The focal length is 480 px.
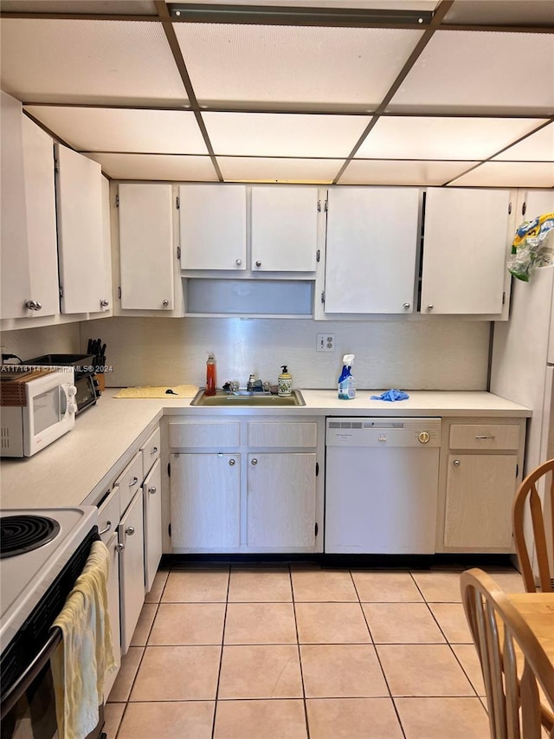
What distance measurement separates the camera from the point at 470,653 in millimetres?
2098

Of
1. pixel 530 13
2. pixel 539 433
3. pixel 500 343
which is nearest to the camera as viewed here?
pixel 530 13

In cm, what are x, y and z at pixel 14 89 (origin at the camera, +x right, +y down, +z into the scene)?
(-90, -96, 165)

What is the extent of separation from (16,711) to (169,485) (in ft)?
5.71

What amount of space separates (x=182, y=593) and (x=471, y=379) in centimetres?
219

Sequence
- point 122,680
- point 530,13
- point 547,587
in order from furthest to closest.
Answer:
1. point 122,680
2. point 547,587
3. point 530,13

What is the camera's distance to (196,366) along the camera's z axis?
314 centimetres

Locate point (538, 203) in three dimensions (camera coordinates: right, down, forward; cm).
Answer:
(148, -94, 272)

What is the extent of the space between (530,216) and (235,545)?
251cm

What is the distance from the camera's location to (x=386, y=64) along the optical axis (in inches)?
57.3

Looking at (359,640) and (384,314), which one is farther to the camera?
(384,314)

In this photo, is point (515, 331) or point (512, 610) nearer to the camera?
point (512, 610)

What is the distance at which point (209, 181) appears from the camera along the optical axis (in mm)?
2809

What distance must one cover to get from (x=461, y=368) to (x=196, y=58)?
8.04ft

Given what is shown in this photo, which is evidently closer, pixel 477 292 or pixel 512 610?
pixel 512 610

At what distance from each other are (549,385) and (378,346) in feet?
3.39

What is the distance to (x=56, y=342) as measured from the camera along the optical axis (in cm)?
273

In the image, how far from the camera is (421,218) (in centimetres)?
280

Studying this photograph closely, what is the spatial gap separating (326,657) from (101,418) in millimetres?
1478

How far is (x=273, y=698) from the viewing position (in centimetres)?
184

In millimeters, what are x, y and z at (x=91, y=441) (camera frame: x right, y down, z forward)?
(-760, 294, 1974)

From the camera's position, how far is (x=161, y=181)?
2.78 metres

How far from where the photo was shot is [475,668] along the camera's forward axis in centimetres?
201
